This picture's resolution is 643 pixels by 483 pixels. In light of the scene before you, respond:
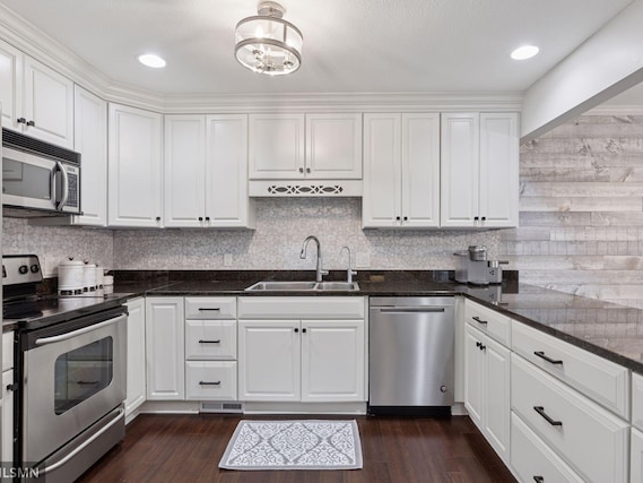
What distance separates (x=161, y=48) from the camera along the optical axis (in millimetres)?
2285

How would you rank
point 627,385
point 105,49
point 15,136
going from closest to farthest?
point 627,385 → point 15,136 → point 105,49

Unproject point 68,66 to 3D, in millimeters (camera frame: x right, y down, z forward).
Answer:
(-1627, -1127, 2388)

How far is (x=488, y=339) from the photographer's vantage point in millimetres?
2161

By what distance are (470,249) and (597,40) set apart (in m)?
1.52

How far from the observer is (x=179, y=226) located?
3.01 metres

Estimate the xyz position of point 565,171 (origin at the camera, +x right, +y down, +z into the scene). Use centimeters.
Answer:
(208, -60, 308)

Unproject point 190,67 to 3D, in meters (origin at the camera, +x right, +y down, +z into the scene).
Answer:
(-0.90, -1.19, 2.53)

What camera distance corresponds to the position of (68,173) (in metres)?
2.28

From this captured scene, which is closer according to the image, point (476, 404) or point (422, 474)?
point (422, 474)

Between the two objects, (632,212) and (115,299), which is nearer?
(115,299)

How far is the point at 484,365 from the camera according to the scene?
2221mm

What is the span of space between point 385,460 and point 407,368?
665 mm

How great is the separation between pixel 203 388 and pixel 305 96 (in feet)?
7.69

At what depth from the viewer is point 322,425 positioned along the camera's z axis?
2.48 metres

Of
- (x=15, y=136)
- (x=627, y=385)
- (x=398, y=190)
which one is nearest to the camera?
(x=627, y=385)

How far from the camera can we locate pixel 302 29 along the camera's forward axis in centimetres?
206

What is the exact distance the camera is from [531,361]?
1.66m

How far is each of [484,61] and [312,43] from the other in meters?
1.15

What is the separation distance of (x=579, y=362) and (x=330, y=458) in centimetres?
143

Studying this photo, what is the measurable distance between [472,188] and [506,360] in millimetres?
1477

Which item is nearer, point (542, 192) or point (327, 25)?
point (327, 25)

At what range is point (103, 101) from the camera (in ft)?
9.05
